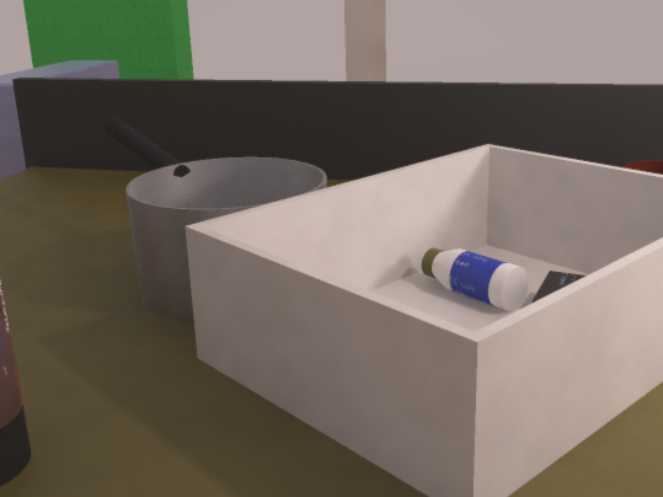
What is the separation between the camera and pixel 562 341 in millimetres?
510

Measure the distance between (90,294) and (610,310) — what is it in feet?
1.74

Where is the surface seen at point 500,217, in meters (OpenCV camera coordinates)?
(0.191, -0.036, 0.907)

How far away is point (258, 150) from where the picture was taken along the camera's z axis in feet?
4.13

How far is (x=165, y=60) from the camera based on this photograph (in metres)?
2.22

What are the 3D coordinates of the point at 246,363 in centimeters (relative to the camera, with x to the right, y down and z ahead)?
(-6.7, 9.1, 63.8)

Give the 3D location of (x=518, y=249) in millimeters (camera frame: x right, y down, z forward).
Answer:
(210, 1, 899)

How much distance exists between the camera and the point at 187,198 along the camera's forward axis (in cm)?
89.5

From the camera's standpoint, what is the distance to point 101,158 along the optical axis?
1340 millimetres

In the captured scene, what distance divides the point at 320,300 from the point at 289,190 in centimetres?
36.4

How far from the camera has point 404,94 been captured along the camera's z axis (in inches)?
45.86

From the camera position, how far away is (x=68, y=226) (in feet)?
3.47

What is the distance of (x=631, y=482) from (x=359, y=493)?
17.4 centimetres

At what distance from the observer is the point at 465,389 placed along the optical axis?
1.513ft

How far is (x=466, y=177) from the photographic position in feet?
2.88
